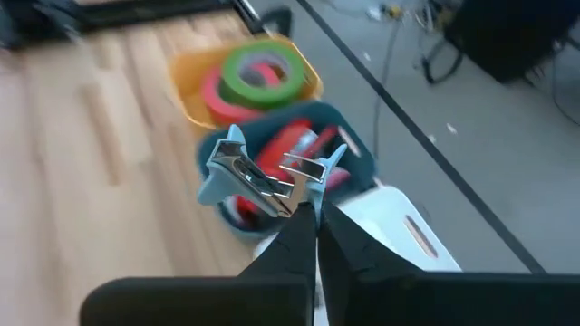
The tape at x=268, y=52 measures 116 mm across.
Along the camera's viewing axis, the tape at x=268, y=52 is 454 mm out.
